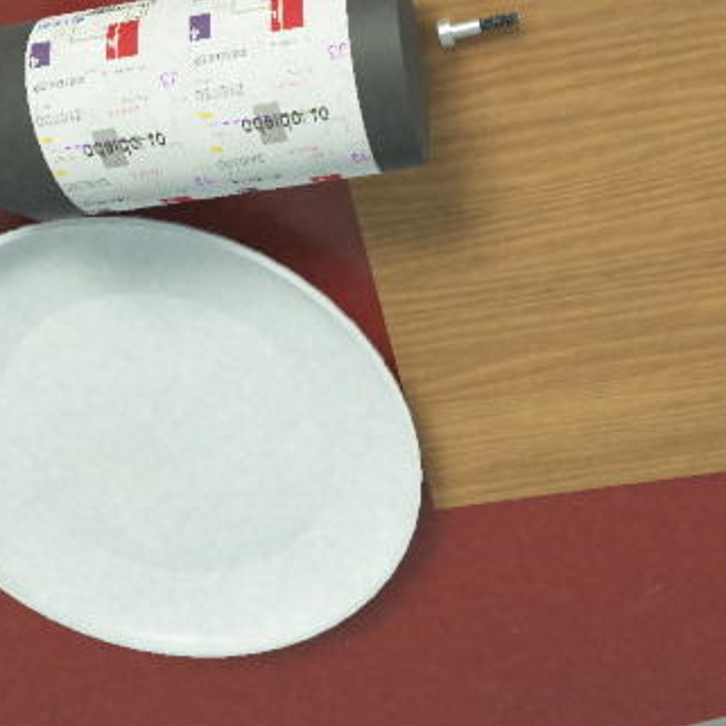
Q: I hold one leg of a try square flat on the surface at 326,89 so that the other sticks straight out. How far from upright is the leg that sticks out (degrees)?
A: 7
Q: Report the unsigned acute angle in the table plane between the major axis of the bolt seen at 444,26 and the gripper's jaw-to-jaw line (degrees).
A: 15
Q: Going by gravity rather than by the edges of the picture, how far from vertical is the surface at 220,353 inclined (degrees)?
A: 90
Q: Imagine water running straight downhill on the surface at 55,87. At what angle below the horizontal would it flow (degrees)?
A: 31
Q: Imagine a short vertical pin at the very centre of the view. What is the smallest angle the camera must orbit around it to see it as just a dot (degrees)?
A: 31
